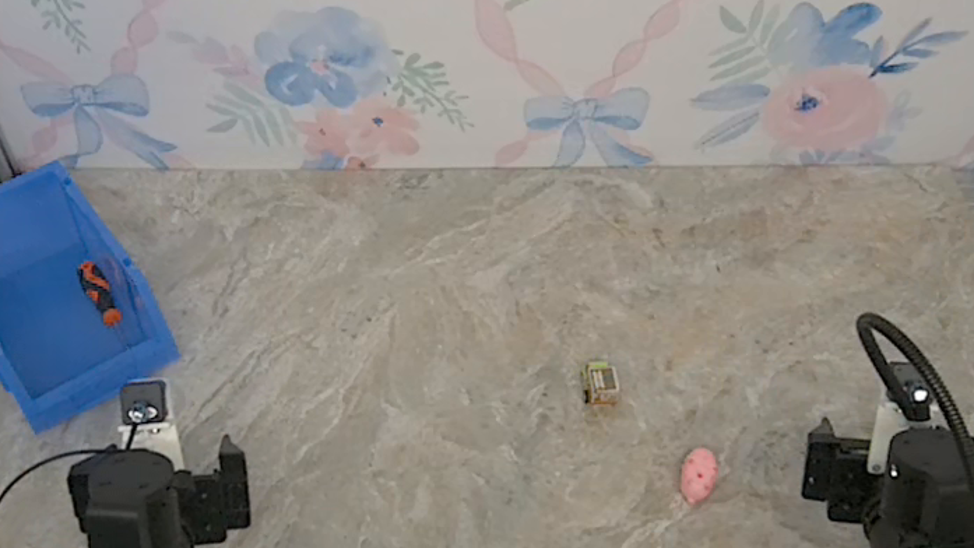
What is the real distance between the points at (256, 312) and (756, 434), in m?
0.525
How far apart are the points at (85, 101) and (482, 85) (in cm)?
44.9
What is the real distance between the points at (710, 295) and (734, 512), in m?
0.254
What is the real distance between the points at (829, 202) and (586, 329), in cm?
34.7
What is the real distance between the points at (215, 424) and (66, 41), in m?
0.445
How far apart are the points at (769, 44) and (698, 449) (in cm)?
45.3
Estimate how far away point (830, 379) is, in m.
1.050
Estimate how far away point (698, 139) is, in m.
1.226
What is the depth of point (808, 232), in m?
1.177
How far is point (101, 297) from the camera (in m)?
1.092
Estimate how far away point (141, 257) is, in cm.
115.2
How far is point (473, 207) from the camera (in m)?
1.203
